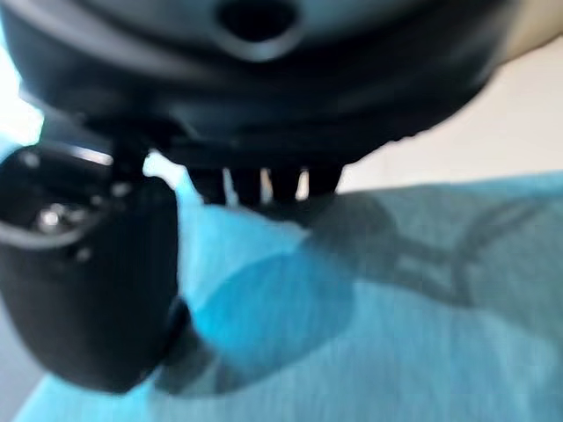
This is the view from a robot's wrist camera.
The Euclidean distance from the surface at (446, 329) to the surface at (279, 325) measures 60mm.
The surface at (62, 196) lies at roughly 63mm from the camera.
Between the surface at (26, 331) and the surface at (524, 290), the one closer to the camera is the surface at (26, 331).
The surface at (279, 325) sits 103mm from the camera.
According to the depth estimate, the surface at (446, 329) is 94mm from the camera.
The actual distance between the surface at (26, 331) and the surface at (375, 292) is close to 112mm.
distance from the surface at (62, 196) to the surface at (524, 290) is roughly 147mm
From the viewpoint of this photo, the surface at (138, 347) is 82mm away.
